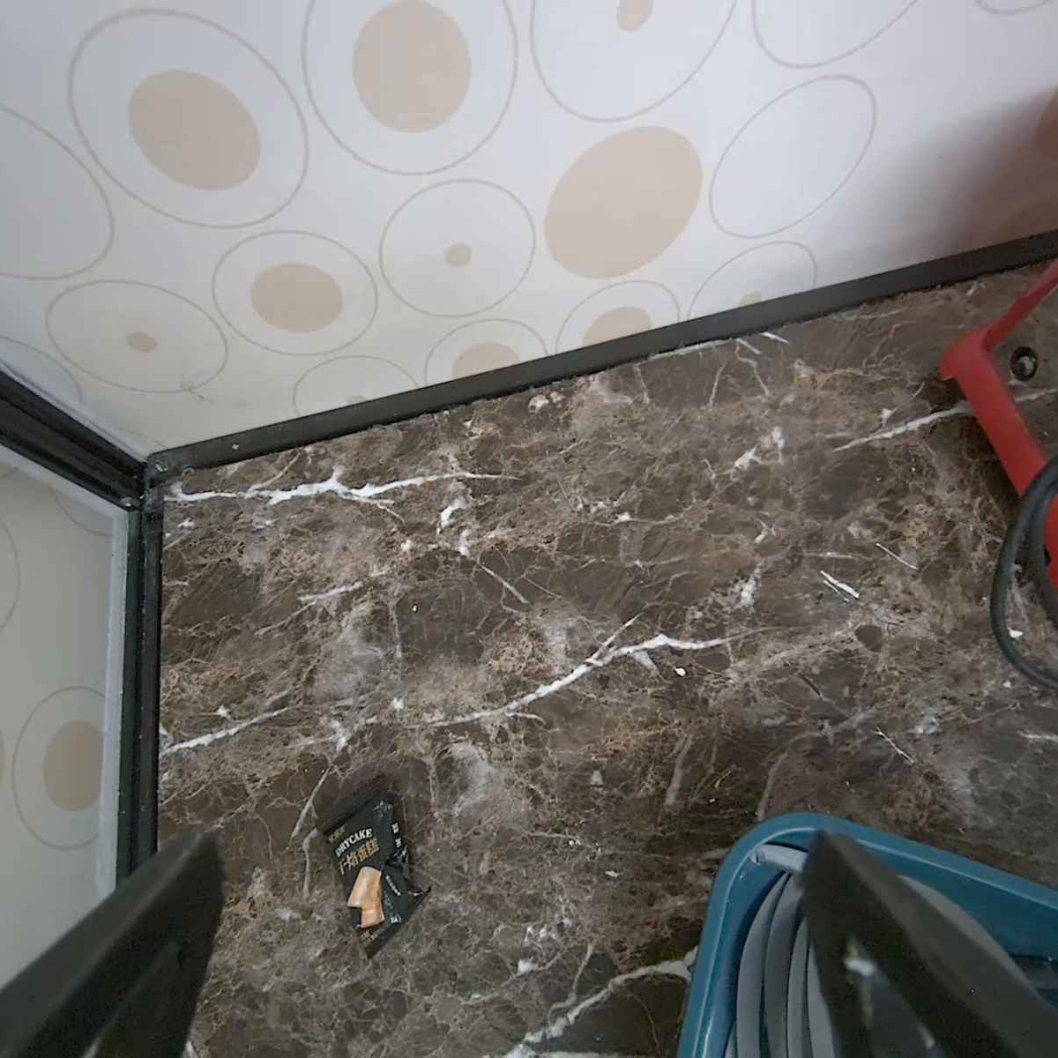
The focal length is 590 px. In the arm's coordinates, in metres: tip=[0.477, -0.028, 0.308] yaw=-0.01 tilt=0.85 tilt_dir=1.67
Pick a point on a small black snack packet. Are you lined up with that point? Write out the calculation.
Small black snack packet: at (365, 835)
Where the gripper would land if lowered vertically: (572, 800)
Error right in the picture ≈ -0.124 m
Error up in the picture ≈ -0.018 m
Picture right, in the arm's axes = (cos(yaw), sin(yaw)) = (cos(-0.01), sin(-0.01)) = (1.000, -0.010)
Picture up, in the arm's axes = (-sin(yaw), cos(yaw)) = (0.010, 1.000)
Move = error right × picture right + error up × picture up = -0.124 × (1.000, -0.010) + (-0.018) × (0.010, 1.000) = (-0.124, -0.017) m
Target = tip + move = (0.477, -0.028) + (-0.124, -0.017) = (0.353, -0.045) m
Length of the move = √((-0.124)² + (-0.017)²) = 0.125 m
Lined up (within 0.02 m)? 0.125 ≥ 0.02, so no
